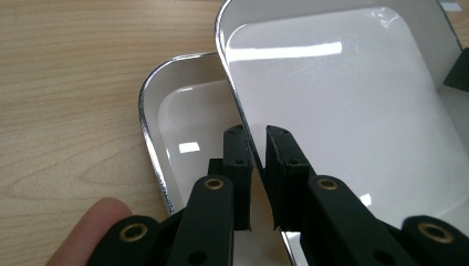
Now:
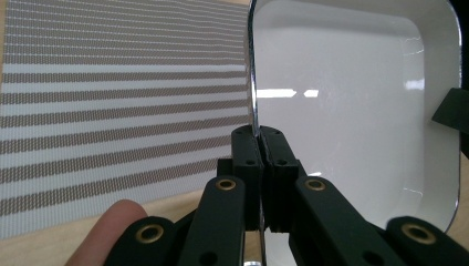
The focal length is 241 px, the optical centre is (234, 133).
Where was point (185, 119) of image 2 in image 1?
out of view
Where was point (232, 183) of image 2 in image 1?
on the gripper
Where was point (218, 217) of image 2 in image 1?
on the gripper
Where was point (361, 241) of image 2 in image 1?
on the gripper
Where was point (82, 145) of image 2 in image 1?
out of view
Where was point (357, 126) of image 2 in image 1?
out of view
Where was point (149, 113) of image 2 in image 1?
out of view
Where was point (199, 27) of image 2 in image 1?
out of view
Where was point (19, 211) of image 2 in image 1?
out of view
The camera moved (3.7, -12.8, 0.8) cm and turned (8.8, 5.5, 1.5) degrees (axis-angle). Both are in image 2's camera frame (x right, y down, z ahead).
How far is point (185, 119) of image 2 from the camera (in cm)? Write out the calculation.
Match in image 1: out of view, so can't triangulate
Depth by eye: about 24.8 cm
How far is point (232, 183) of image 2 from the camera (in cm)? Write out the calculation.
Match in image 1: it moves with the camera, so can't triangulate
Depth by eye: about 7.1 cm
